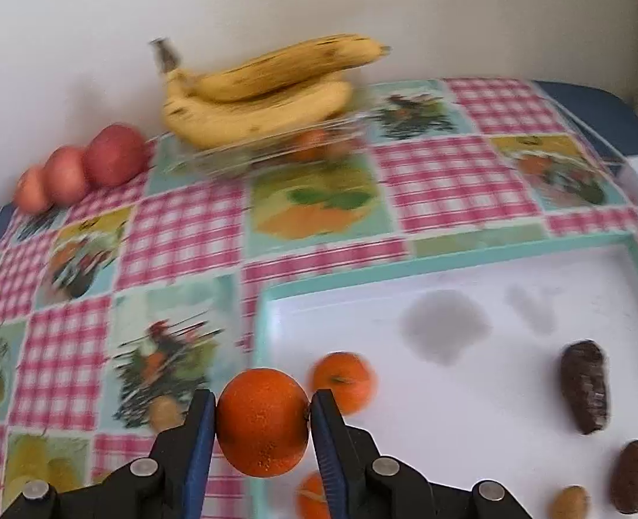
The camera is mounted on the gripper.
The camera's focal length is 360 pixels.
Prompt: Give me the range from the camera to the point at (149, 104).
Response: It's 16 inches away.

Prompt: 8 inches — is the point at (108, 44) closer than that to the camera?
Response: No.

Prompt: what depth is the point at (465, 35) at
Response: It's roughly 14 inches from the lens.

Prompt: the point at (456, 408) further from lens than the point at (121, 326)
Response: No.

